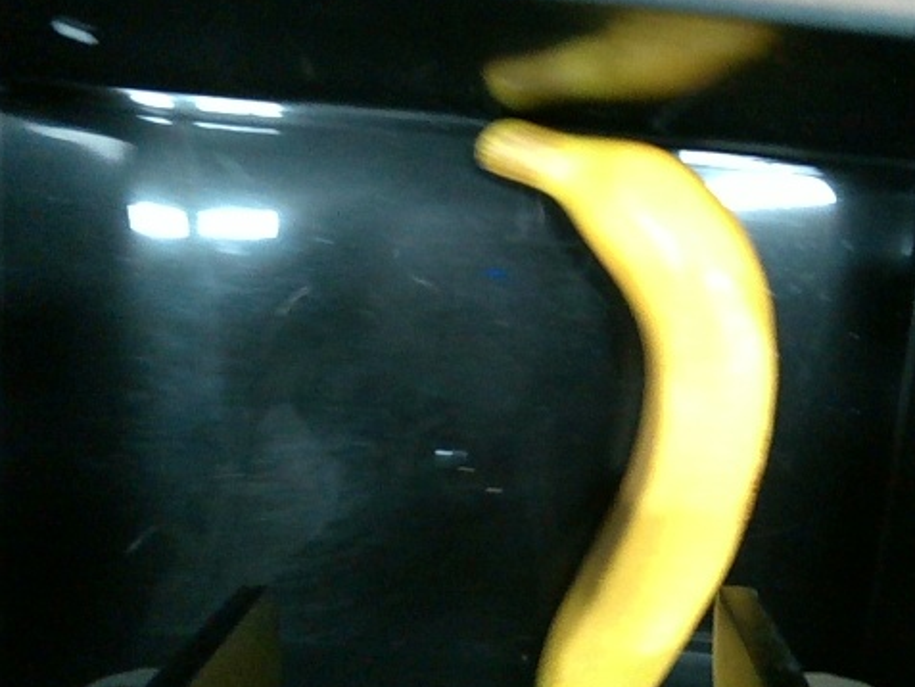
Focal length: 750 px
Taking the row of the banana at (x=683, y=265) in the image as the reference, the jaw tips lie below it.
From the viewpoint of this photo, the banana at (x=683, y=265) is 20.0 centimeters away.
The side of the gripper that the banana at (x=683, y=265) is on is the right.
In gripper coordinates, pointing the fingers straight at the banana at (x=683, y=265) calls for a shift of 4.8 centimeters right and 8.1 centimeters up.
